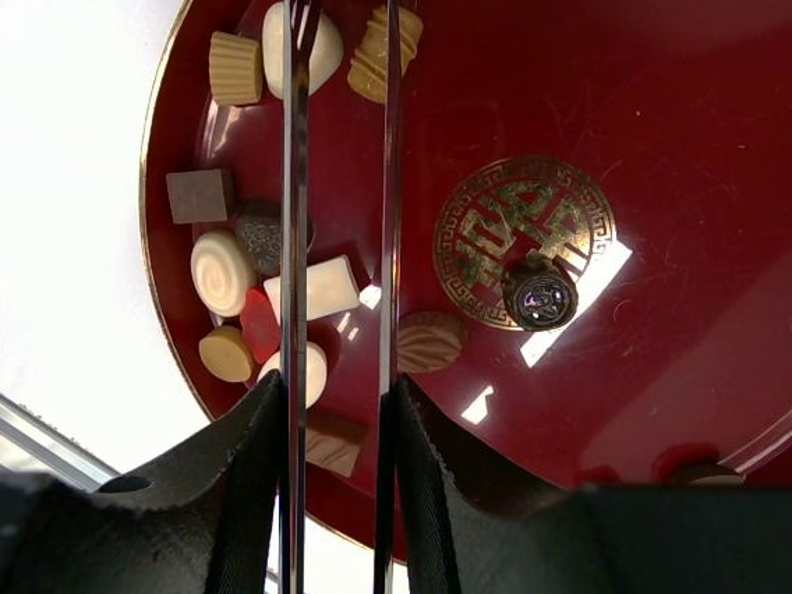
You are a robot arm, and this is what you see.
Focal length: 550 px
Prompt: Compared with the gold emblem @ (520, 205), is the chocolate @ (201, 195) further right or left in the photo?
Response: Left.

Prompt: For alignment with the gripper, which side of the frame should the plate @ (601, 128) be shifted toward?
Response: Left.

